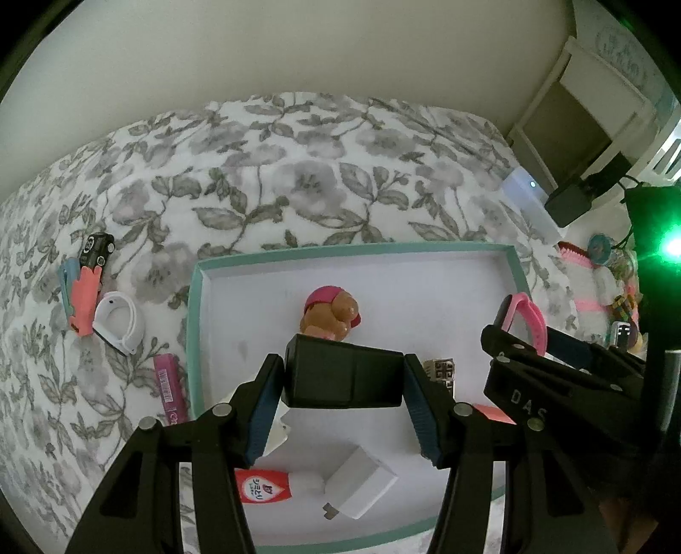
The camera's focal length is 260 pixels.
| the spot at x=533, y=227 camera depth | 27.7 cm |
| the spot at x=364, y=350 camera depth | 10.6 cm |
| the spot at x=155, y=466 camera depth | 4.6 cm |
| the spot at x=413, y=168 camera depth | 27.1 cm |
| the spot at x=415, y=466 camera depth | 17.2 cm |
| the spot at x=191, y=137 camera depth | 25.6 cm |
| the spot at x=346, y=100 distance from lens | 30.7 cm |
